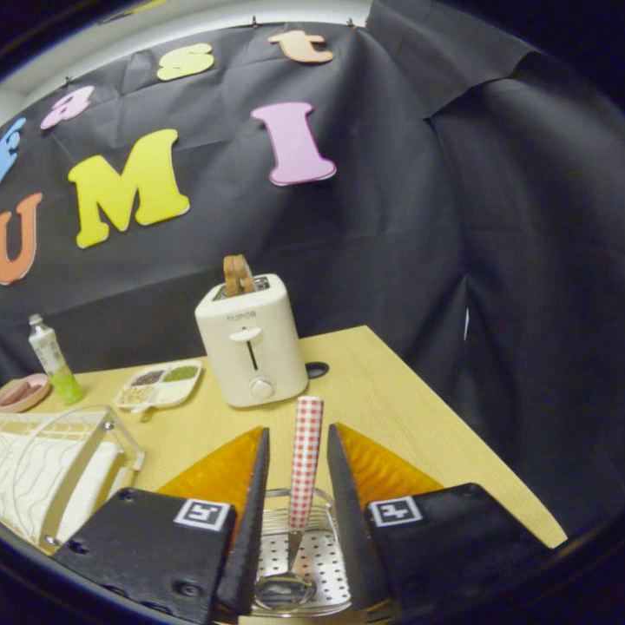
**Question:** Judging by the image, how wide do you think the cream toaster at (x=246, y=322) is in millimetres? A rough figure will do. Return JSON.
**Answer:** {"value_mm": 113}

